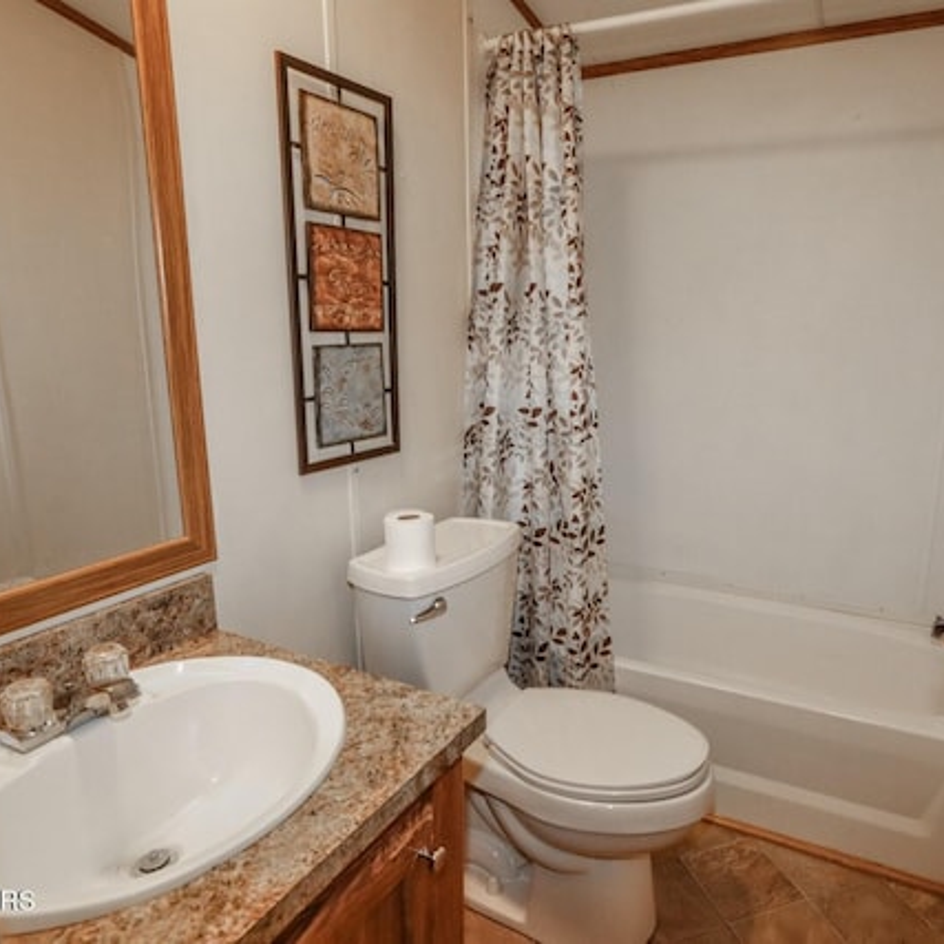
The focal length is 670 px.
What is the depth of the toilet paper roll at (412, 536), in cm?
140.3
